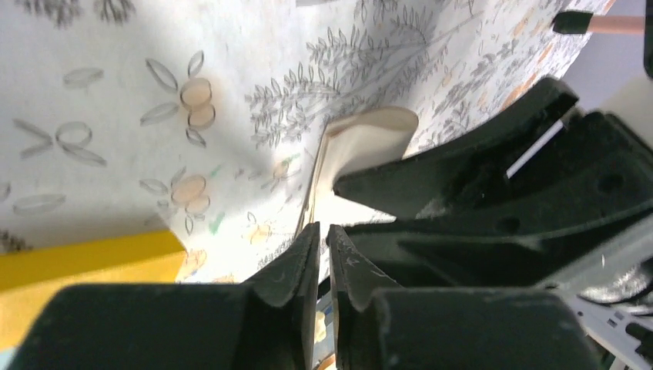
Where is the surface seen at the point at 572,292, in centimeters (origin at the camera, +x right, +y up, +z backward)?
(9.9, -4.2, -13.2)

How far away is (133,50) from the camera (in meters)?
0.08

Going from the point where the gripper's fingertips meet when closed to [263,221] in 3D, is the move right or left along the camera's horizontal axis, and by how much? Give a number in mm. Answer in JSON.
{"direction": "left", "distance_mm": 30}

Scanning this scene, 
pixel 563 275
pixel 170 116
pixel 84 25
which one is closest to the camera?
pixel 84 25

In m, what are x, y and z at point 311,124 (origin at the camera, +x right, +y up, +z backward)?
(-0.007, 0.027, -0.142)

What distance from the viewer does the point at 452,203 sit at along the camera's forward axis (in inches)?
7.15

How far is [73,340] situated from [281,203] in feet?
0.44

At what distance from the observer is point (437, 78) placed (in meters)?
0.20

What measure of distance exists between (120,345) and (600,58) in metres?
0.69

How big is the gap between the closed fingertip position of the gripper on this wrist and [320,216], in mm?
54

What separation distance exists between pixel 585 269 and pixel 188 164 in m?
0.15

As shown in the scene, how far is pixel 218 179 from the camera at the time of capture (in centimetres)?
12.3

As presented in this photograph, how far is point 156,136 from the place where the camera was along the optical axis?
9.4cm

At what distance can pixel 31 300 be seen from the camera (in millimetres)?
85

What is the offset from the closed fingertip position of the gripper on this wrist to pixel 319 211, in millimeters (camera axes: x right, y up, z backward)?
(-3, 5, -50)

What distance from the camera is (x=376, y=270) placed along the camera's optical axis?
0.09 m

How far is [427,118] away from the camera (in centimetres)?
23.1

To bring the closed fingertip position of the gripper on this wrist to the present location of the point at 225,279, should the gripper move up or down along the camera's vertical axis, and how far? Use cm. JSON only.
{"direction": "down", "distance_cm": 2.9}

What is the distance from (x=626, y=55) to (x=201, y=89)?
647 mm

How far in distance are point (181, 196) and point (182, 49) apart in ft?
0.17

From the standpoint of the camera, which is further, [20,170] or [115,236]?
[115,236]

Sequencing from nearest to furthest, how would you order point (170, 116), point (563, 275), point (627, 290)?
1. point (170, 116)
2. point (563, 275)
3. point (627, 290)

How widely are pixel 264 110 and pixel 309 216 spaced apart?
90 mm

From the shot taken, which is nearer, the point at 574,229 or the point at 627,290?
the point at 574,229

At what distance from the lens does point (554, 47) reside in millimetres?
362

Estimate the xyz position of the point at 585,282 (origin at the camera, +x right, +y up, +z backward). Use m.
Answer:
(0.100, -0.037, -0.128)

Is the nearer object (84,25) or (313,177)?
(84,25)
